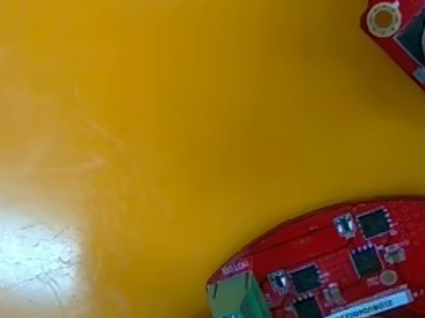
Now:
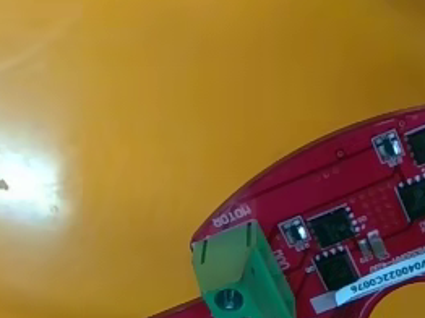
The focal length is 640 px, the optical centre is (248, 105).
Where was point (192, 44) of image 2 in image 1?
[170, 167]
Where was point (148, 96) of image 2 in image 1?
[129, 222]
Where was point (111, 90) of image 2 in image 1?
[90, 218]
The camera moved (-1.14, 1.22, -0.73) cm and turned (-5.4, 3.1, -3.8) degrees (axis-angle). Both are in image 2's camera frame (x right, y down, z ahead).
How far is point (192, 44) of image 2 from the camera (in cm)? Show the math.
Same point in image 1: (170, 167)
Lens distortion: small
Without the rotation = (170, 167) rotated by (5.4, -3.1, 3.8) degrees = (133, 100)
Shift in x = 133 - 192 = -59 px
Pixels from centre = 133 - 248 = -115 px
Depth = (focal length × move right - pixels from centre × move ahead) / shift = (640 × (-1.14) - (-115) × (-0.73)) / (-59) = (-729.6 - 83.95) / (-59) = -813.55 / (-59) = 13.8 cm
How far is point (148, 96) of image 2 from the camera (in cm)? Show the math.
Same point in image 1: (129, 222)
Lens distortion: small
Without the rotation = (129, 222) rotated by (5.4, -3.1, 3.8) degrees = (89, 152)
Shift in x = 89 - 148 = -59 px
Pixels from centre = 89 - 248 = -159 px
Depth = (focal length × move right - pixels from centre × move ahead) / shift = (640 × (-1.14) - (-159) × (-0.73)) / (-59) = (-729.6 - 116.07) / (-59) = -845.67 / (-59) = 14.3 cm
